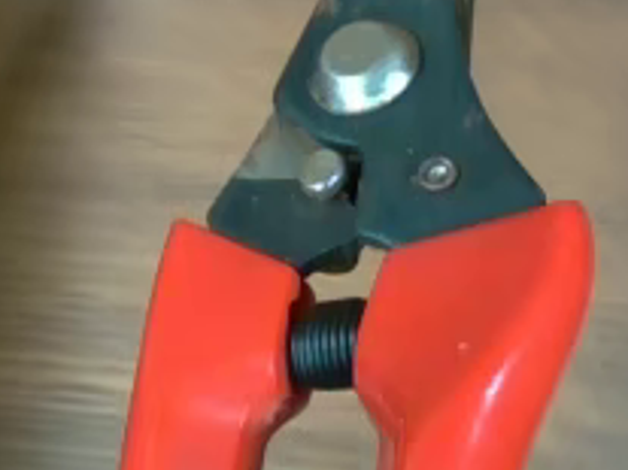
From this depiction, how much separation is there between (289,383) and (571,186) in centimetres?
14.9

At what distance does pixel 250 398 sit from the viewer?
0.305 ft

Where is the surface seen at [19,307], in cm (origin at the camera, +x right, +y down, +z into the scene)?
(-7.0, 1.8, 23.2)

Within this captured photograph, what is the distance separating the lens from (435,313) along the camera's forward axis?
0.10 meters

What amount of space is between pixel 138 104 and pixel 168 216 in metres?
0.03

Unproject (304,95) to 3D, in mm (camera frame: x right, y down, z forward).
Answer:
(-1, -15, 113)

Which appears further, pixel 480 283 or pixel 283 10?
pixel 283 10

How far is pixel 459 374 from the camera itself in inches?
3.55

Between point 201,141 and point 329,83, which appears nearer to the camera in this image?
point 329,83

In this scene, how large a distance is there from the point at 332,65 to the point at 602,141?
13.3 cm

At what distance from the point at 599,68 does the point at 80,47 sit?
11.9 centimetres

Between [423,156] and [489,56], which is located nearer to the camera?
[423,156]

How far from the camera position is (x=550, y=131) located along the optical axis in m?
0.23

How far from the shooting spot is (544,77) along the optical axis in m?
0.23

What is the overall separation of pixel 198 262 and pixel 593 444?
0.15m

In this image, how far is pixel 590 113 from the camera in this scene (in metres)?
0.23

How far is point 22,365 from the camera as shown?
232mm

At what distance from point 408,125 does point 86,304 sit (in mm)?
142

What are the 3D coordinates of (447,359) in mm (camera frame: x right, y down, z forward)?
(12, 12, 92)

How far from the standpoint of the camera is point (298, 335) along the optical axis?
0.321 ft

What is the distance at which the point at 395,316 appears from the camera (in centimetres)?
9.6
